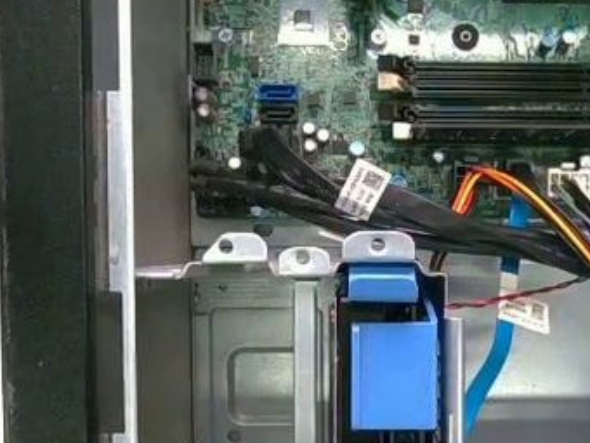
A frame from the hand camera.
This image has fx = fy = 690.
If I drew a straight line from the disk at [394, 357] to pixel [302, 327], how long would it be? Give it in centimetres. 2.4 centimetres
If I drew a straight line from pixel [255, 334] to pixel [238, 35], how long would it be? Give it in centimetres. 13.4 centimetres
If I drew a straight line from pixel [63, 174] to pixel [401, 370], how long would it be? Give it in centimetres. 8.8 centimetres
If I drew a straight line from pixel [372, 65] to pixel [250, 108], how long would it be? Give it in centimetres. 5.7 centimetres
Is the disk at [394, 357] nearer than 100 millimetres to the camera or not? no
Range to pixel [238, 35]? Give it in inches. 12.4 inches
